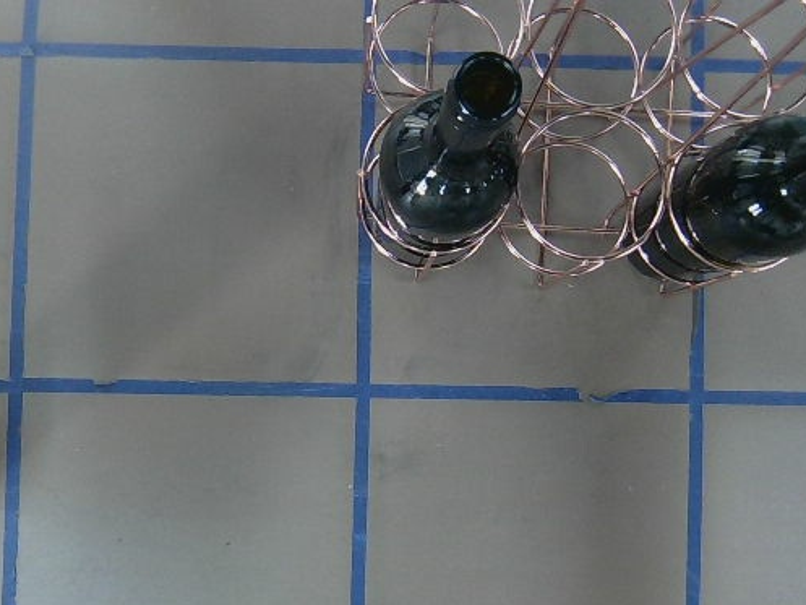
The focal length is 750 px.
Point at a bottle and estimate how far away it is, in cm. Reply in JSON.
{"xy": [764, 195], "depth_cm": 35.8}
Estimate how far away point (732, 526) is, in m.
0.533
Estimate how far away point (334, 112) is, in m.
0.534
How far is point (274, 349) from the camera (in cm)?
53.1
